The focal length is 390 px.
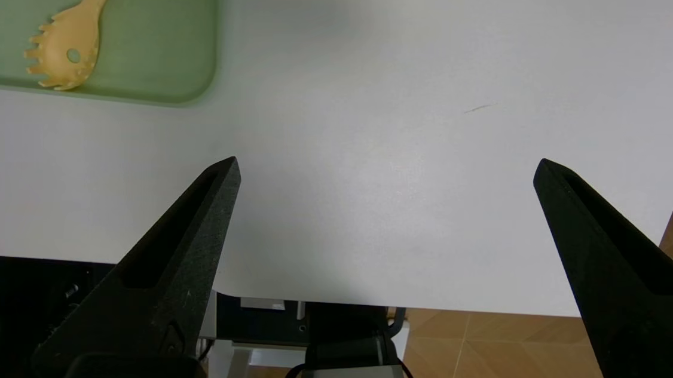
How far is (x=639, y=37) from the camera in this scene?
0.29m

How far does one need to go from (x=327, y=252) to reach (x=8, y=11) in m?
0.29

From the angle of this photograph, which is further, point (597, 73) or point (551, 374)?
point (551, 374)

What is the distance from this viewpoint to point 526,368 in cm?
141.7

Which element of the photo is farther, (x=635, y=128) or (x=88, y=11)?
(x=635, y=128)

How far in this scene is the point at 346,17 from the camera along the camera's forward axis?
0.28m

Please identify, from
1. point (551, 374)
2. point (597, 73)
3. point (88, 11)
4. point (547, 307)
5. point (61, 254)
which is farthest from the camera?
point (551, 374)

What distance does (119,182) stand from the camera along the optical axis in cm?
31.7

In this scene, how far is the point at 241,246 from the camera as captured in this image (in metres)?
0.34

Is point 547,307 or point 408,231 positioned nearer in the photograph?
point 408,231

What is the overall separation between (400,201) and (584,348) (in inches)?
59.04

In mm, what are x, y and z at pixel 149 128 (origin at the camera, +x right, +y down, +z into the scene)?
(-145, -47, 305)

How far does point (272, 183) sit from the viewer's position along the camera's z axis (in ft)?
1.05

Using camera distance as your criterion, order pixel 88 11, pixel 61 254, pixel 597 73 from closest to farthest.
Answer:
pixel 88 11
pixel 597 73
pixel 61 254

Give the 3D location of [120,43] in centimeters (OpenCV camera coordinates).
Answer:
(-15.6, -10.5, 28.5)

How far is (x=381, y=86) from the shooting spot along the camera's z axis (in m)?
0.30

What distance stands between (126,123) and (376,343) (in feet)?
0.92

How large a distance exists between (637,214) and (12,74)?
52.2 centimetres

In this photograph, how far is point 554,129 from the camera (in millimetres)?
312

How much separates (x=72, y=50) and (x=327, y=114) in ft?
0.61

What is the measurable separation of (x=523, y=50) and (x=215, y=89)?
23.8 cm

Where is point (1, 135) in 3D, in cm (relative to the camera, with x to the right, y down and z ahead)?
(-25.5, -4.1, 30.3)

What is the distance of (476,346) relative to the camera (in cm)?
137.2
